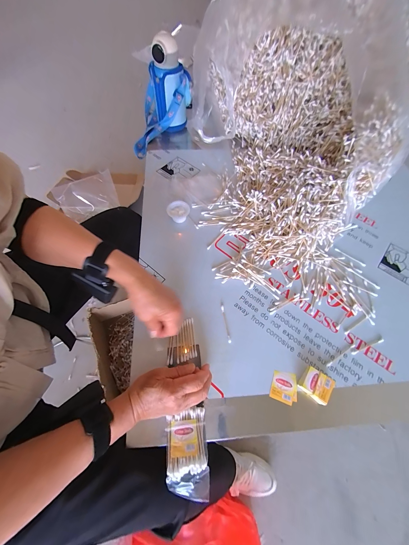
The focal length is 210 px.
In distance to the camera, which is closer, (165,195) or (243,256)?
(243,256)

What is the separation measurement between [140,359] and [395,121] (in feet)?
2.189

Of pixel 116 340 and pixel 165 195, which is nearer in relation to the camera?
pixel 165 195

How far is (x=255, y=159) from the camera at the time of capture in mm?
584

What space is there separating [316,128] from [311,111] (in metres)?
0.042

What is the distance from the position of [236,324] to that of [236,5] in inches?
29.24

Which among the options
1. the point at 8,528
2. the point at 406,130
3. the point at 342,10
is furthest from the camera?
the point at 342,10

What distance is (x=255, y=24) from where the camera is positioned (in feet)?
1.661

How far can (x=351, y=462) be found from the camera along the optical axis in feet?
2.271

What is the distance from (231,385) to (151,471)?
0.547ft

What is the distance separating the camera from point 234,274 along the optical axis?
1.521 ft

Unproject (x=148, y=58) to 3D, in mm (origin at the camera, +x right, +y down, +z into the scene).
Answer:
(-249, -955, 951)

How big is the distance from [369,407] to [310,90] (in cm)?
71.8

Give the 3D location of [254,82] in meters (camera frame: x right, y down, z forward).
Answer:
(0.132, -0.500, 0.562)

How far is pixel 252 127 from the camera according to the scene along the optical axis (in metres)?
0.602

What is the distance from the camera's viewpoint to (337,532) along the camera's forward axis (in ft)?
1.999

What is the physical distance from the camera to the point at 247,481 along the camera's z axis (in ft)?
1.976

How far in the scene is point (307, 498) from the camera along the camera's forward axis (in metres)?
0.641

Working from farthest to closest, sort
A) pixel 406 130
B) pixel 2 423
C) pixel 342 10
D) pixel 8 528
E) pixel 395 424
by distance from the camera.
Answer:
pixel 395 424 → pixel 342 10 → pixel 406 130 → pixel 2 423 → pixel 8 528

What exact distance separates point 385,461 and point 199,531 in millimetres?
627

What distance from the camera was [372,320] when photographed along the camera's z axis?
429 mm

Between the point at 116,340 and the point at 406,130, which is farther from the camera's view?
the point at 116,340

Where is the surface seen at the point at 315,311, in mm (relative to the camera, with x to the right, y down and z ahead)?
(227, 81, 438)
